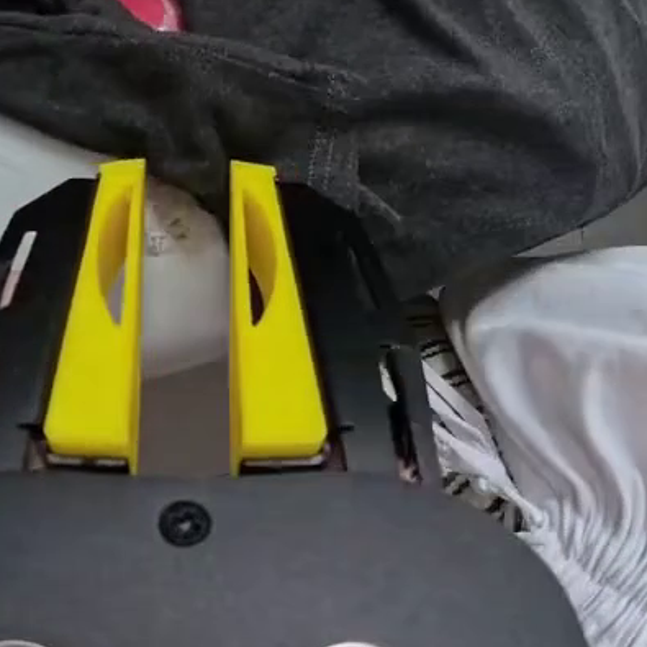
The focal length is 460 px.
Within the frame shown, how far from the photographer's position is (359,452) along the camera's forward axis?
2.93 inches

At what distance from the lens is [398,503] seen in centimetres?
6.4

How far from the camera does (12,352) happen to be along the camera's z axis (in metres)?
0.068

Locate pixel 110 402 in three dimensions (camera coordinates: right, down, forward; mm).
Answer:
(-33, 14, 69)

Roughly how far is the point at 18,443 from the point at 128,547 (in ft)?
0.082

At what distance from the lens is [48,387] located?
6.8 cm

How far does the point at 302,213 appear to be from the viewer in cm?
10.3

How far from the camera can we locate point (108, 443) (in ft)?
0.217

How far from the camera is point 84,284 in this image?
80 mm

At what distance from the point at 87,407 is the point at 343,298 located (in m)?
0.050

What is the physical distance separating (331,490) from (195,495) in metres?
0.018

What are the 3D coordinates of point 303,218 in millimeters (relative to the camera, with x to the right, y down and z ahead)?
(-4, -23, 102)

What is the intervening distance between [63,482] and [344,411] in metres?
0.044

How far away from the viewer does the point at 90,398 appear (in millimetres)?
69

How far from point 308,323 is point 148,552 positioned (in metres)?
0.049

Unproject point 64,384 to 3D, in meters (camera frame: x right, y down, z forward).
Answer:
(-0.041, 0.012, 0.069)

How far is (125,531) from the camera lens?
5.3cm

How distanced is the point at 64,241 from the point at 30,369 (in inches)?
1.19
